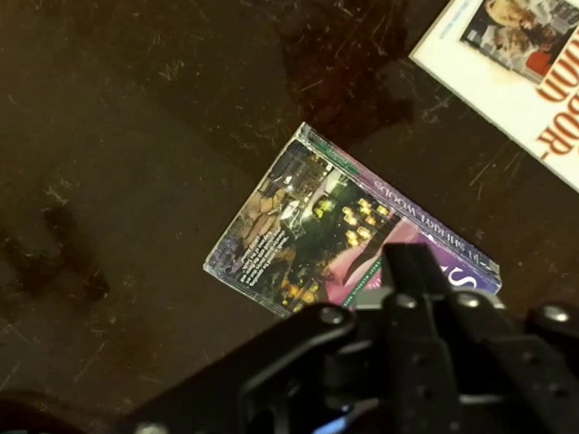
the small maroon-purple paperback seen at column 340, row 232 distance from viewpoint (centimetres): 38
sensor-to-larger cream book seen at column 577, row 87 distance (centimetres): 33
3D dist the dark desk seen at column 136, row 130 to the small maroon-purple paperback seen at column 340, row 232 (centimetres): 16
